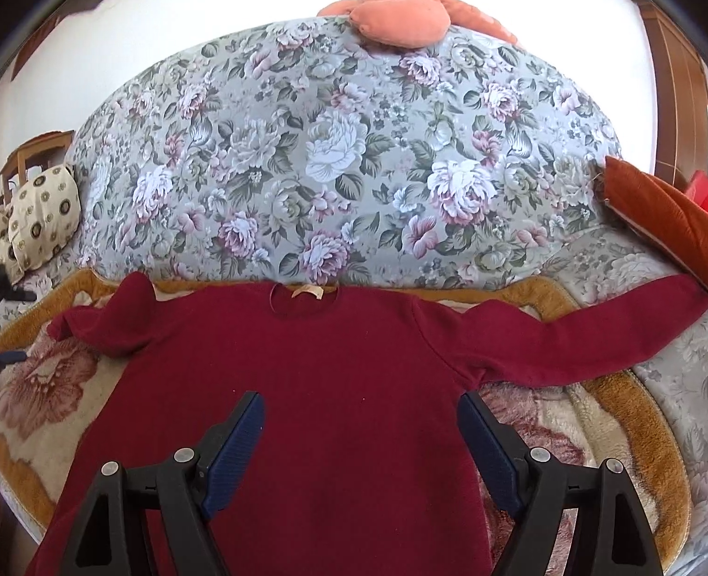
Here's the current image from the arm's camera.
Give me the depth of the plush flower-patterned blanket at pixel (583, 446). No need to be exact. Spell it out.
seven inches

Is the floral sofa at pixel (354, 152) in excess of 30 inches from the lens? True or false?
false

From the camera, how far is the dark red sweater at pixel (317, 408)? No need to be exact. Spell it out.
nine inches

How far away does pixel (410, 321) sit from the point where this was shot? No need to be exact. Spell it out.
thirteen inches

How much is the distance from pixel (136, 447) to the dark red sweater at pixel (317, 408)? No need to be exact. Spell it out.
seven inches

How far into the scene is pixel (581, 281), counting from the camera? No need to be exact. Spell it out.
fourteen inches

Pixel (401, 79) is how far from the camera? No need to be exact. Spell it out.
sixteen inches

Compute the depth of pixel (271, 145) in camera coordinates. No need to be exact. Spell it out.
eighteen inches

